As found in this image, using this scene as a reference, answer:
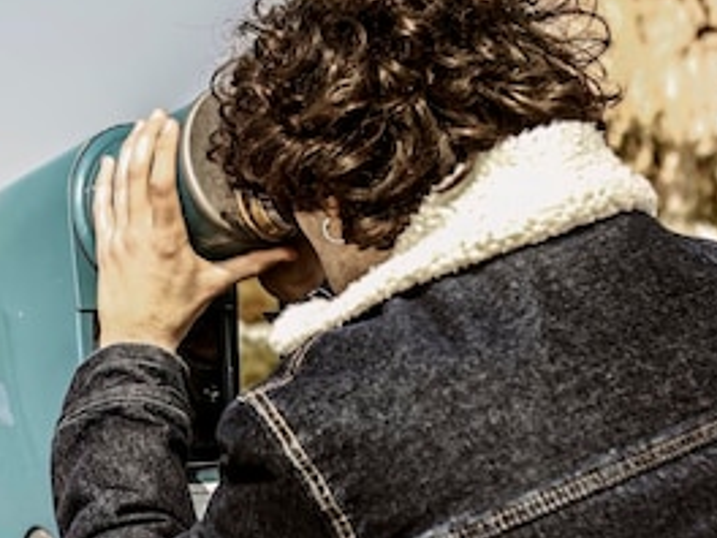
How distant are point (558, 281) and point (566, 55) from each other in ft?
0.66

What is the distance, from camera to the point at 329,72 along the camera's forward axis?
4.44 ft

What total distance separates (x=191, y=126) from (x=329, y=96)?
27cm

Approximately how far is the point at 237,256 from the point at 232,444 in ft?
1.11

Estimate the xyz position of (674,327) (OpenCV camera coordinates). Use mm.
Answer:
(189, 35, 1279)

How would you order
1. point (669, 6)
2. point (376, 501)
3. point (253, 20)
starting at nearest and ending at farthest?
point (376, 501) < point (253, 20) < point (669, 6)

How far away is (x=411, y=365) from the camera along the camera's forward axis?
4.08ft

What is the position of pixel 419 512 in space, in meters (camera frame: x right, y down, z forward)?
(0.04, 0.14, 1.23)

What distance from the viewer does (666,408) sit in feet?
4.13

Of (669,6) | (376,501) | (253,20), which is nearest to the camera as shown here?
(376,501)

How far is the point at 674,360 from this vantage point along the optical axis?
4.17ft

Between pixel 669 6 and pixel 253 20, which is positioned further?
pixel 669 6

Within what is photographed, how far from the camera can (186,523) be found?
55.3 inches

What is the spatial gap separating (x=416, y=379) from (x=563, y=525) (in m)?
0.12

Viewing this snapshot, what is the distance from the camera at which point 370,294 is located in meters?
1.32

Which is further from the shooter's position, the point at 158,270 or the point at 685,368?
the point at 158,270

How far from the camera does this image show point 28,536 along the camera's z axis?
176 cm

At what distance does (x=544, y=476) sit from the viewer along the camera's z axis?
1.23 metres

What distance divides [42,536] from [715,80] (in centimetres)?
1057

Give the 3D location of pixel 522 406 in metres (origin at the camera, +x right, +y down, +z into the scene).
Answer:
(0.10, 0.08, 1.24)

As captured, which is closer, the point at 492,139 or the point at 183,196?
the point at 492,139

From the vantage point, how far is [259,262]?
159 centimetres

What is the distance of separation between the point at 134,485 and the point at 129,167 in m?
0.31
